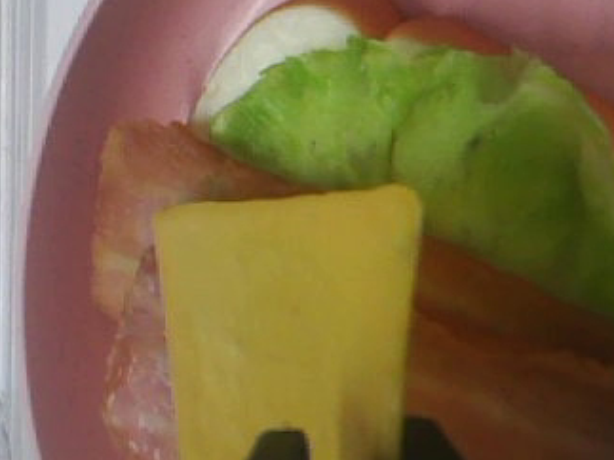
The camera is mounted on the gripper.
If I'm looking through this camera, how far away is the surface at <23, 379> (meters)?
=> 0.213
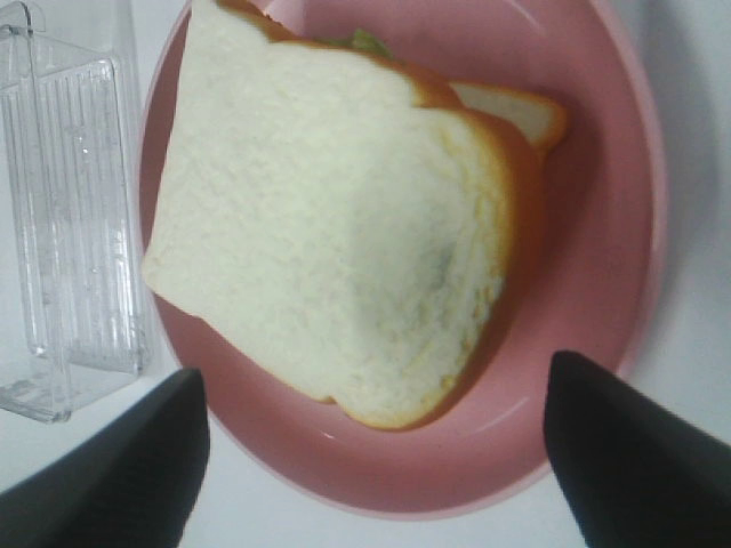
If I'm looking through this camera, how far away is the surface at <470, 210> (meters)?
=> 0.140
